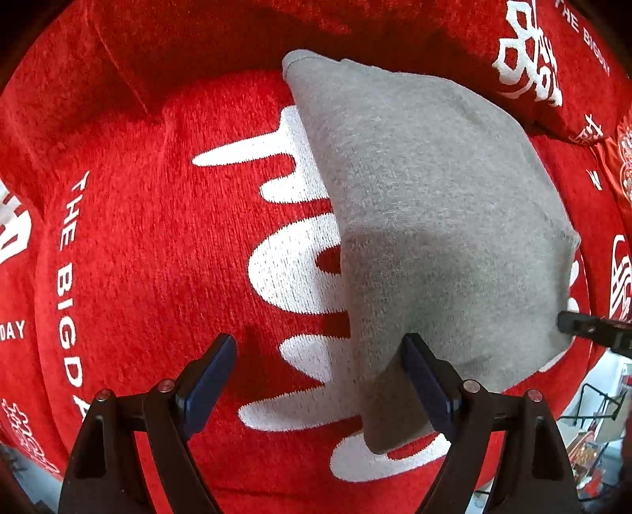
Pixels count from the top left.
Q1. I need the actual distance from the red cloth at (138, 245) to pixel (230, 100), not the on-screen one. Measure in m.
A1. 0.152 m

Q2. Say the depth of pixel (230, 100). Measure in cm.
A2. 17.7 cm

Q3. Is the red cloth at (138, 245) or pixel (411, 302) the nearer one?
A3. pixel (411, 302)

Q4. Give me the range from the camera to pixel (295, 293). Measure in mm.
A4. 144 mm

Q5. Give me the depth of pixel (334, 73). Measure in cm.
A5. 15.3 cm

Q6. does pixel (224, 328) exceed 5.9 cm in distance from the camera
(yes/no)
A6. yes

